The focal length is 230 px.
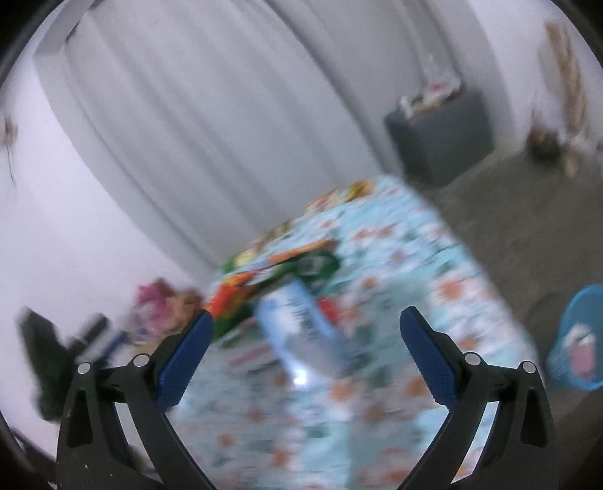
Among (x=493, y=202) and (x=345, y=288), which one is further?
(x=493, y=202)

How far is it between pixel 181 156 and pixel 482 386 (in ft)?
4.59

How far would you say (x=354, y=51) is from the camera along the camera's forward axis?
0.90m

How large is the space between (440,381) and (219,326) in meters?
0.29

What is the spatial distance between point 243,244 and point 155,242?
1.828 feet

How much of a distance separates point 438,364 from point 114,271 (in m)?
1.63

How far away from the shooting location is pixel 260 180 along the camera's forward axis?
124.8 cm

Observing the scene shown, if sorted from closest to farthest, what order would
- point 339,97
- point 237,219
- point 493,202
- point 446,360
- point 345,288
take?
point 446,360, point 345,288, point 493,202, point 339,97, point 237,219

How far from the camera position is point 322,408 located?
0.780 ft

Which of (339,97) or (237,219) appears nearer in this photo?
(339,97)

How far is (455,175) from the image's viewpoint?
106.6 cm

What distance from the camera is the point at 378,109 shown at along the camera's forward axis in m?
1.13

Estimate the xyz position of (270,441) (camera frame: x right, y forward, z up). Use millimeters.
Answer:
(-49, 228, -255)

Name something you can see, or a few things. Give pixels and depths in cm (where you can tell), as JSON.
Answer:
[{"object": "blue basket", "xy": [576, 339]}, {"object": "pale blue packet", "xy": [297, 327], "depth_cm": 28.0}]

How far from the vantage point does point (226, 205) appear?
1295 mm

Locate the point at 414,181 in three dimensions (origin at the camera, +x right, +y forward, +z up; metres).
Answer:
(0.653, 1.279, 0.407)

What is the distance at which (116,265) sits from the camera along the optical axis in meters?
1.08

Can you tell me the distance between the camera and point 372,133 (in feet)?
3.69
